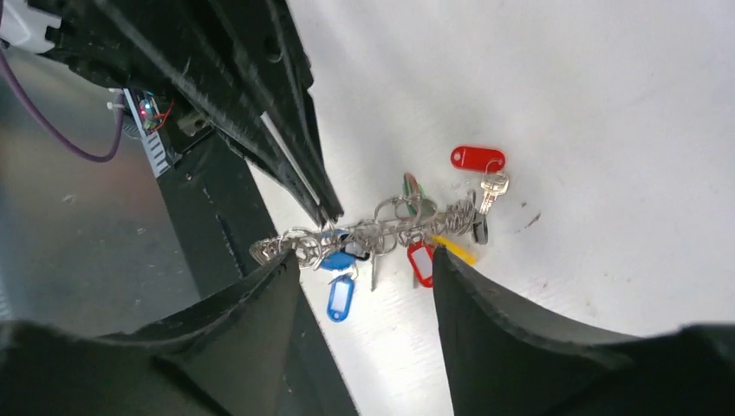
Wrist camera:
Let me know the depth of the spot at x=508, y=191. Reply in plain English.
Looks like 13.1in.
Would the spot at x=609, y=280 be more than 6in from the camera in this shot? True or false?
True
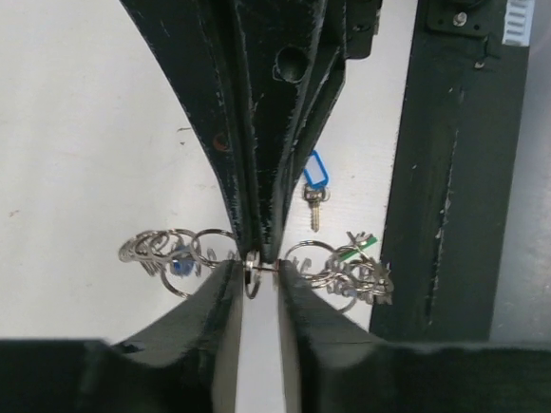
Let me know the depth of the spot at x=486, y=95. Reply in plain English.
Looks like 18.1in.
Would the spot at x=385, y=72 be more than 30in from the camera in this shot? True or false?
False
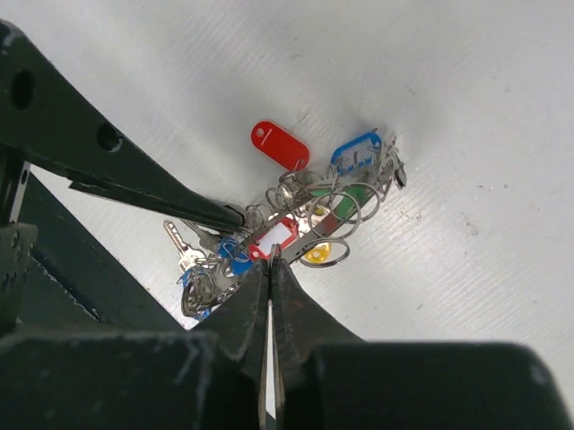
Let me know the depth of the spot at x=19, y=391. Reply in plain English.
Looks like 1.2in.
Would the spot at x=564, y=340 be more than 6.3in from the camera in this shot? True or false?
True
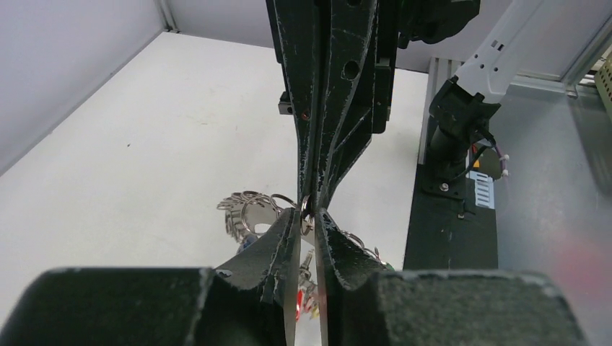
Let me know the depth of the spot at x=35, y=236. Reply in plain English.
Looks like 18.8in.
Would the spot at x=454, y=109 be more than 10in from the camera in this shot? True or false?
True
